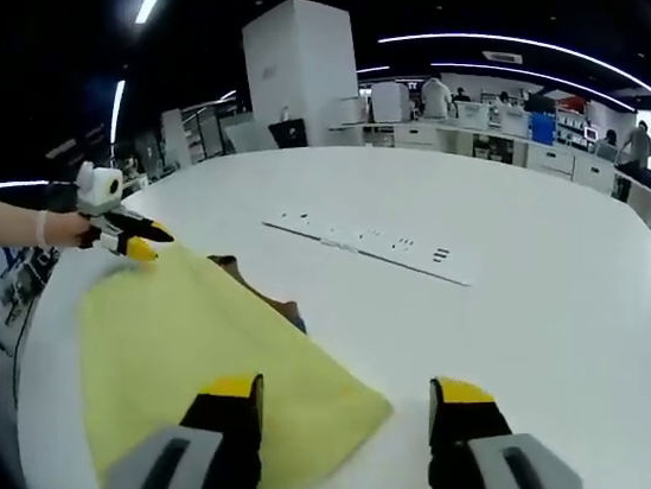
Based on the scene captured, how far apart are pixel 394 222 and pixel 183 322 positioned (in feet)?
0.903

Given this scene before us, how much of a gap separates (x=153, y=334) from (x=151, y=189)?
1.268 meters

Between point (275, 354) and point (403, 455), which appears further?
point (275, 354)

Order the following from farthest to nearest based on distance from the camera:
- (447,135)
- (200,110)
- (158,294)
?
(200,110) → (447,135) → (158,294)

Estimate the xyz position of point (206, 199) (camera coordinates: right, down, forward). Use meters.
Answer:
(-0.306, -0.117, 0.587)

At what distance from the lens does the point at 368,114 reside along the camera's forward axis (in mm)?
2248

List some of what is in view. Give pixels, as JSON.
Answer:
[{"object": "table", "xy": [566, 291]}]

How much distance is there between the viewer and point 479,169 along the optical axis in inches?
20.78

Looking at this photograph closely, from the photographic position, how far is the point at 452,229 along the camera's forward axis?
0.287 meters

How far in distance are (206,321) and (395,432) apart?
177 mm

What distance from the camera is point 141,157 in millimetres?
4151

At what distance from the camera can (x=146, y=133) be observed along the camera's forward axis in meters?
4.056

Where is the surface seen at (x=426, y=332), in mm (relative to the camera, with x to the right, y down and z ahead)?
(73, 64, 164)

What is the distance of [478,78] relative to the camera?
4.064 metres

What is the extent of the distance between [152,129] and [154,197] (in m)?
5.166

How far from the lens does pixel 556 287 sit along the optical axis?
0.544 feet

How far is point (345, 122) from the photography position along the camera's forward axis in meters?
2.344

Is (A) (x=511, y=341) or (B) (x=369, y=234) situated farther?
(B) (x=369, y=234)
